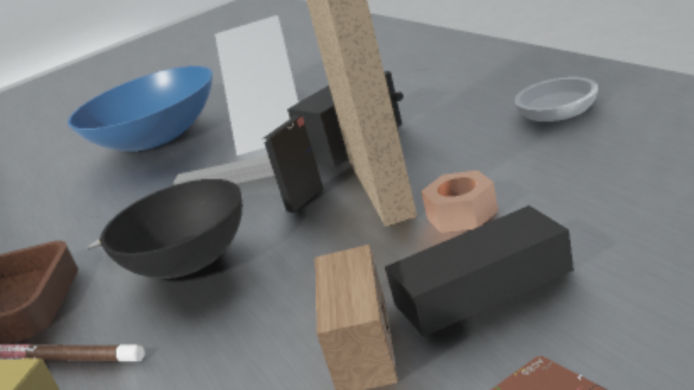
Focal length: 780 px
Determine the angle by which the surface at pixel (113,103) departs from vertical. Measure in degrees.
About 32°
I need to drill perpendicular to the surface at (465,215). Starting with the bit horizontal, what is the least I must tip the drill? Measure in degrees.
About 0°
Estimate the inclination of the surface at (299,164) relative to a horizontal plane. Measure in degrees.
About 90°
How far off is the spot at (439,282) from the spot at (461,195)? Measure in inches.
About 5 in
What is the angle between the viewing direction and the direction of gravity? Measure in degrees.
About 65°
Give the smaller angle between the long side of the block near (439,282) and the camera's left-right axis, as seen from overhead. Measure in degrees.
About 21°
